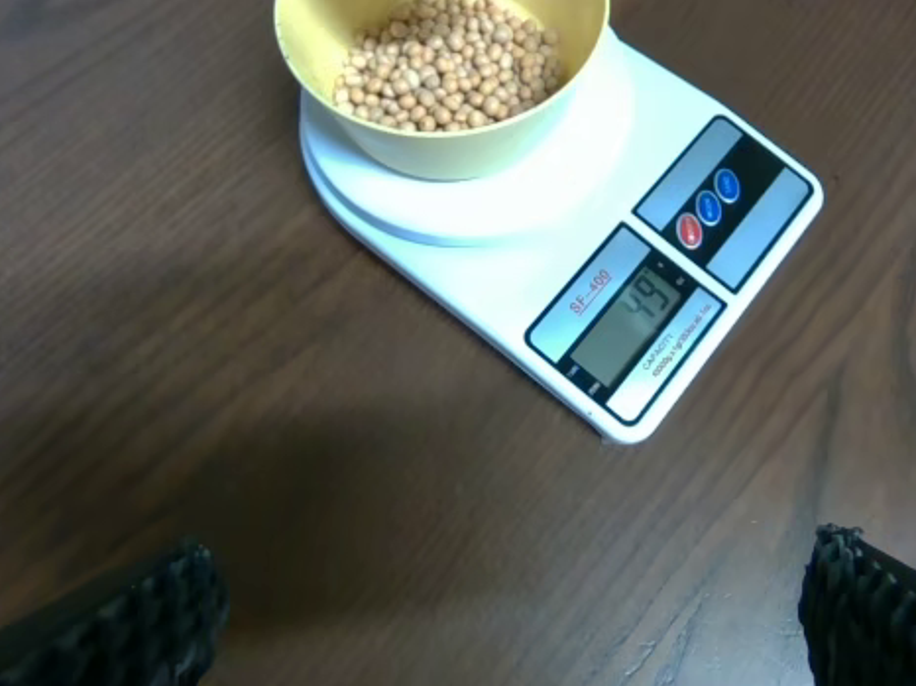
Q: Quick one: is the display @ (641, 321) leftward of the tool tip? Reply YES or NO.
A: NO.
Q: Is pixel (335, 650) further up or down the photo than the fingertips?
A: Pixel (335, 650) is further down in the photo.
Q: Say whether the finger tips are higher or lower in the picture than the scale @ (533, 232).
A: The finger tips are lower in the picture.
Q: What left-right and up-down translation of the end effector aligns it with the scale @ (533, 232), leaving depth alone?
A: That's 7 millimetres right and 2 millimetres up.
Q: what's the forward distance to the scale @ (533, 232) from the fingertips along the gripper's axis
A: I'd say 182 millimetres.
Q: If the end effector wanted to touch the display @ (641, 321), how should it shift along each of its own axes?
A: Shift 50 millimetres right, 29 millimetres down and 163 millimetres forward.
